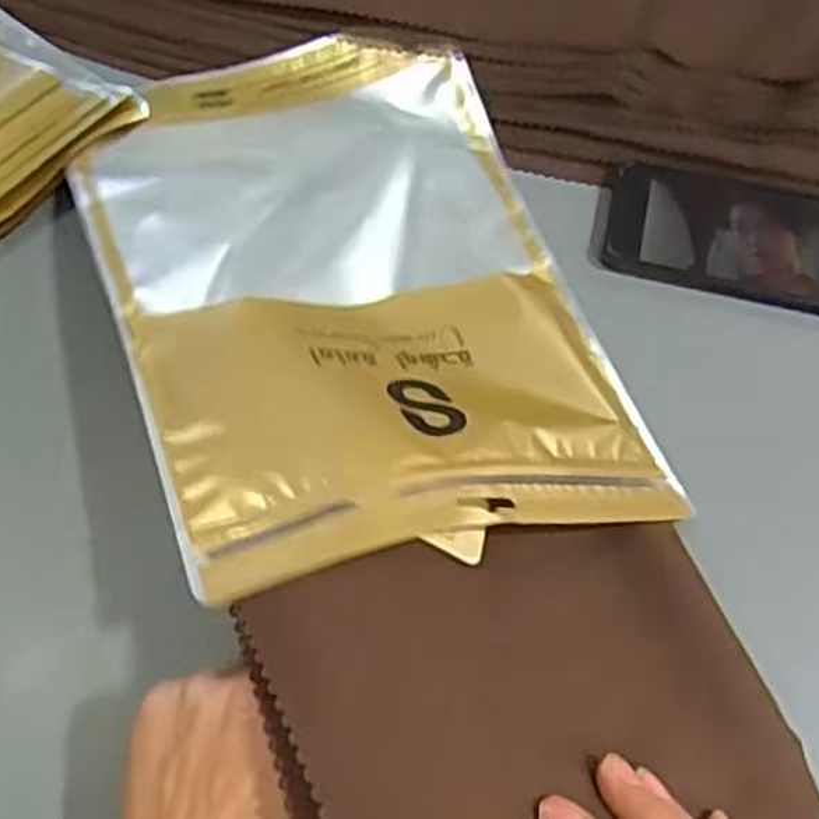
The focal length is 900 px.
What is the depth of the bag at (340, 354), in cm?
46.2
